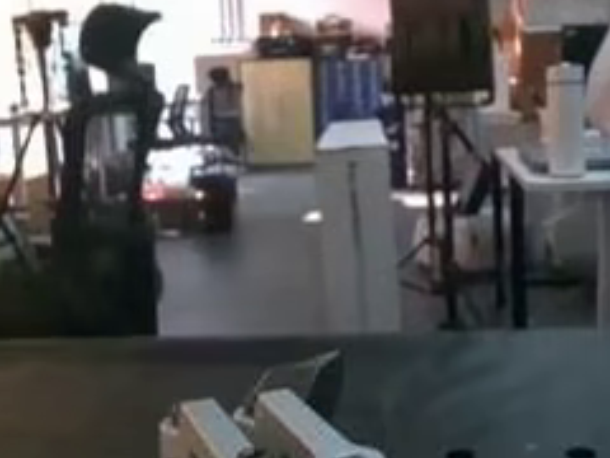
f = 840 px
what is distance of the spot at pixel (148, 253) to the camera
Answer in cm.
229.7 cm

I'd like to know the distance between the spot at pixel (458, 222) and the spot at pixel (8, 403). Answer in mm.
3329 mm

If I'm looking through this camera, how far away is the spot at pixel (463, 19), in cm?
218.4 cm

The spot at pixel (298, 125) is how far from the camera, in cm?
861.3 cm

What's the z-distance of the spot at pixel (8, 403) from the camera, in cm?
62.5 cm

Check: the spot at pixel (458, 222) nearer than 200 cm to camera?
no

